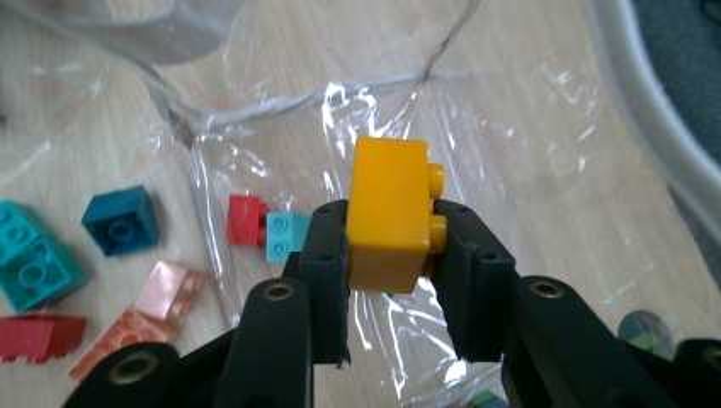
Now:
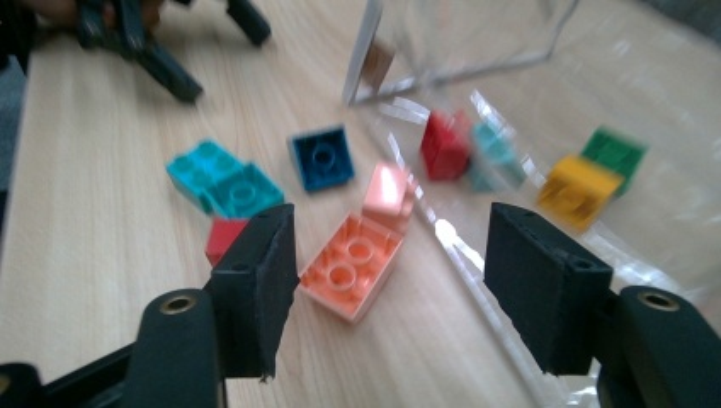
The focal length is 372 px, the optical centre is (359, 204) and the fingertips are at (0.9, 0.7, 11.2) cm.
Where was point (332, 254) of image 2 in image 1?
[104, 346]
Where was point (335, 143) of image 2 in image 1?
[132, 220]
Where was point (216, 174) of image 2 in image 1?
[9, 247]
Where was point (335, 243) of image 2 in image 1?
[108, 338]
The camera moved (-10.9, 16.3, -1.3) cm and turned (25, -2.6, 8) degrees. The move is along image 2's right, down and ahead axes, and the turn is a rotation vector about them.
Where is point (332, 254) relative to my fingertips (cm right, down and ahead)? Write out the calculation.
Same point in image 1: (104, 346)
Lens distortion: small
Corrected for the turn = (104, 346) rotated by (-25, 2.6, -8) degrees = (84, 629)
Parallax in y = 629 - 254 = 375 px
Pixels from centre = 629 - 204 = 425 px
Depth = (focal length * move down - pixels from centre * move ahead) / parallax = (372 * 16.3 - 425 * (-1.3)) / 375 = (6063.6 - (-552.5)) / 375 = 6616.1 / 375 = 17.6 cm
Right of the camera = (x - centre x) * depth / focal length = (332 - 359) * 17.6 / 372 = -1.3 cm
Down from the camera = (y - centre y) * depth / focal length = (254 - 204) * 17.6 / 372 = 2.4 cm
From the fingertips = (right, down, depth) - fingertips = (-1.3, 2.4, 17.6) - (0.9, 0.7, 11.2) = (-2.2, 1.7, 6.4) cm
Between the fingers? no
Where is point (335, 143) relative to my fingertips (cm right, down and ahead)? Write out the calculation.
Same point in image 1: (132, 220)
Lens distortion: small
Corrected for the turn = (132, 220) rotated by (-25, 2.6, -8) degrees = (141, 430)
Parallax in y = 430 - 143 = 287 px
Pixels from centre = 430 - 204 = 226 px
Depth = (focal length * move down - pixels from centre * move ahead) / parallax = (372 * 16.3 - 226 * (-1.3)) / 287 = (6063.6 - (-293.8)) / 287 = 6357.4 / 287 = 22.2 cm
Right of the camera = (x - centre x) * depth / focal length = (335 - 359) * 22.2 / 372 = -1.4 cm
Down from the camera = (y - centre y) * depth / focal length = (143 - 204) * 22.2 / 372 = -3.6 cm
From the fingertips = (right, down, depth) - fingertips = (-1.4, -3.6, 22.2) - (0.9, 0.7, 11.2) = (-2.3, -4.3, 11.0) cm
Between the fingers? no
